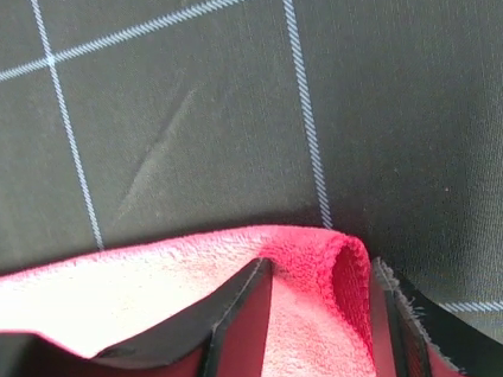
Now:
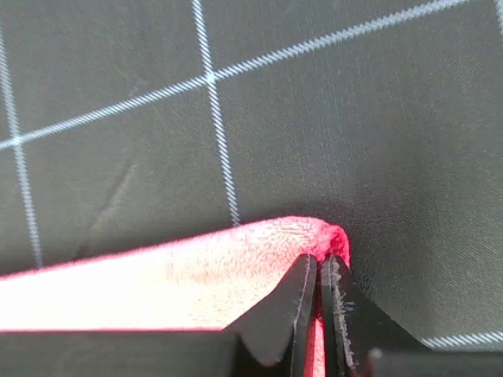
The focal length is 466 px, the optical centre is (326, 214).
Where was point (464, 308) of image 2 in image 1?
out of view
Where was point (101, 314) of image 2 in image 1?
[163, 259]
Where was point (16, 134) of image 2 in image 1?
[48, 53]
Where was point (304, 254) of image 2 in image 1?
moved
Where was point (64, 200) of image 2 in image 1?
[111, 131]
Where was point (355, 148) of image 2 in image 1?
[470, 73]
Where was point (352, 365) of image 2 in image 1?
on the gripper
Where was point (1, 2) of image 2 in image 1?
out of view
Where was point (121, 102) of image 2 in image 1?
[172, 13]
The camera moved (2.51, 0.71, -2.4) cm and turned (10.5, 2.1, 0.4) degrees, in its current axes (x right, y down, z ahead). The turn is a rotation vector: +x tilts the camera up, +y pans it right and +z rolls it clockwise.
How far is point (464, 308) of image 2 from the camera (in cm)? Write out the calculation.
Match in image 1: out of view, so can't triangulate
Depth by eye ≈ 15.2 cm
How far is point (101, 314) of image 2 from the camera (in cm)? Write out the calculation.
Match in image 1: (163, 259)
Lens distortion: small
Corrected for the turn = (163, 259) rotated by (-10.5, -2.1, -0.4) degrees = (138, 350)
Shift in x = 138 − 101 = 37 px
Pixels from centre = 138 − 326 = -188 px
Depth = (focal length × move right − pixels from centre × move ahead) ÷ shift = (466 × 2.51 − (-188) × (-2.4)) ÷ 37 = (1169.66 − 451.2) ÷ 37 = 718.46 ÷ 37 = 19.4 cm
